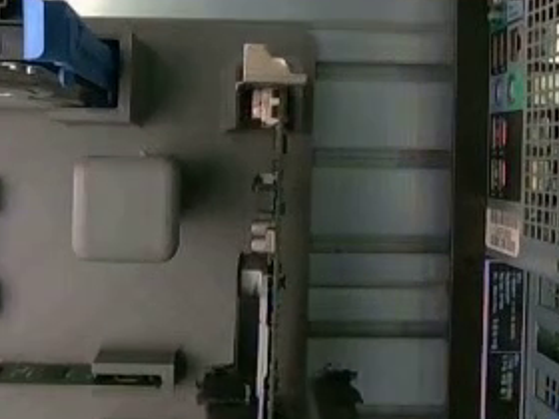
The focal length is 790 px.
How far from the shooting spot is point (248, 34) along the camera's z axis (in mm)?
354

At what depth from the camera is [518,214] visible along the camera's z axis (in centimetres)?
31.9

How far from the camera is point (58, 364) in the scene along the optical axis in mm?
354

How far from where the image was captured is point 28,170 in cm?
34.9

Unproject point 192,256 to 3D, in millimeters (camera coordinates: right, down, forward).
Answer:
(-40, 21, 359)

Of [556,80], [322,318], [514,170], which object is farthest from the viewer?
[322,318]

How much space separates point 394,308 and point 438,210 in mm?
50

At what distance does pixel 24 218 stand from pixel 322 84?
0.15 metres

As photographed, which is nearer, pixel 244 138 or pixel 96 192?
pixel 96 192

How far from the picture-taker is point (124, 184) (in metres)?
0.21

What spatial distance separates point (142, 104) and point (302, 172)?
79 mm

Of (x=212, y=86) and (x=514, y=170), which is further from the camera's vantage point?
(x=212, y=86)

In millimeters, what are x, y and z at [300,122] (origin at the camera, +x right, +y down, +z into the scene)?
(8, -35, 320)

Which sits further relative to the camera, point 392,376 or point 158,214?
point 392,376

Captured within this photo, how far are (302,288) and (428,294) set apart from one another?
5.9 centimetres

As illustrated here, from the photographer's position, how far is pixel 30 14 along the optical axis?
0.626ft

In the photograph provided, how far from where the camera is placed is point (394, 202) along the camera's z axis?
14.48 inches

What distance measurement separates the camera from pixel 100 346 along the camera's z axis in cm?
35.8

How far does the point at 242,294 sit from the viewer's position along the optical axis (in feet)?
0.94

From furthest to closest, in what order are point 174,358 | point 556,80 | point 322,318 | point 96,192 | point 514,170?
1. point 322,318
2. point 174,358
3. point 514,170
4. point 556,80
5. point 96,192

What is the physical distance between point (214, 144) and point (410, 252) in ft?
0.34

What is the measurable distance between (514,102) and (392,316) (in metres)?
0.11

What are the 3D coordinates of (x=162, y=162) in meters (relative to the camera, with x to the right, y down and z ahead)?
(-0.032, -0.013, 0.216)
